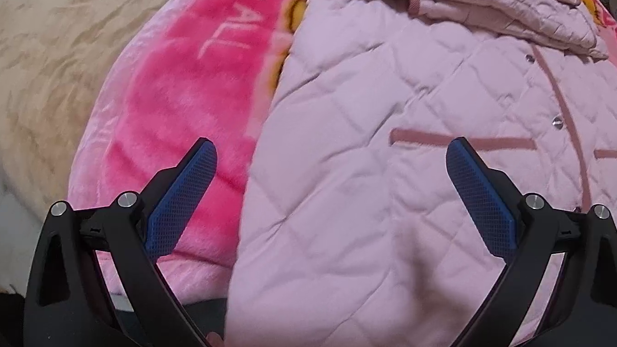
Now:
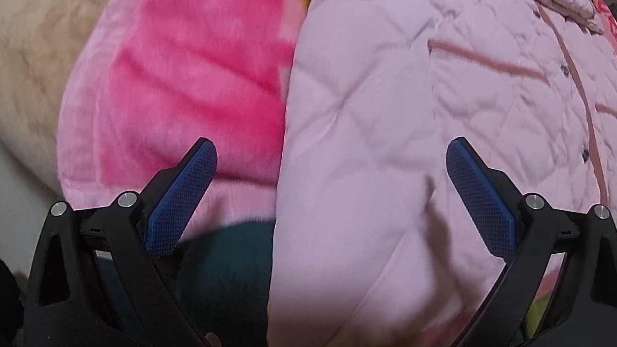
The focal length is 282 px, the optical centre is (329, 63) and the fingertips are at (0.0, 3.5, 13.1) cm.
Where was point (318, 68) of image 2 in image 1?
[267, 183]
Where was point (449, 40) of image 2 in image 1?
[416, 126]
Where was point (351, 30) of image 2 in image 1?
[303, 138]
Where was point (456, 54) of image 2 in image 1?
[421, 142]
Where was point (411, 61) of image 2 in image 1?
[365, 164]
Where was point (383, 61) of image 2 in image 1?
[334, 169]
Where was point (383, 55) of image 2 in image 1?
[335, 160]
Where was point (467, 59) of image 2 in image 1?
[433, 144]
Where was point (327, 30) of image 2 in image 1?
[281, 139]
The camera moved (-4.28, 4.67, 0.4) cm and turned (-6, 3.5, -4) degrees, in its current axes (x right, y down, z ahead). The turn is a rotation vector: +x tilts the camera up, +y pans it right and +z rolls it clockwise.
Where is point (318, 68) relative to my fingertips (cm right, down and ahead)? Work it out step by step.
Same point in image 1: (267, 183)
Lens distortion: too large to triangulate
Depth by eye ≈ 14.9 cm
Right of the camera = (x - centre x) × depth / focal length = (318 - 329) × 14.9 / 282 = -0.6 cm
Down from the camera = (y - centre y) × depth / focal length = (68 - 63) × 14.9 / 282 = 0.3 cm
Offset = (right, down, depth) - fingertips = (-0.6, 0.3, 14.9) - (0.0, 3.5, 13.1) = (-0.6, -3.2, 1.8) cm
Between the fingers? no
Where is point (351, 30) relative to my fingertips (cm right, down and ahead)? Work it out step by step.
Same point in image 1: (303, 138)
Lens distortion: small
With the camera's turn undone = (303, 138) rotated by (6, -3.5, 4) degrees = (282, 105)
Parallax in y = 105 - 30 = 75 px
Pixels from centre = 105 - 63 = 42 px
Depth = (focal length × move down - pixels from centre × move ahead) / parallax = (282 × 4.67 - 42 × 0.4) / 75 = (1316.94 - 16.8) / 75 = 1300.14 / 75 = 17.3 cm
Right of the camera = (x - centre x) × depth / focal length = (351 - 329) × 17.3 / 282 = 1.3 cm
Down from the camera = (y - centre y) × depth / focal length = (30 - 63) × 17.3 / 282 = -2.0 cm
Offset = (right, down, depth) - fingertips = (1.3, -2.0, 17.3) - (0.0, 3.5, 13.1) = (1.3, -5.5, 4.2) cm
Between the fingers? no
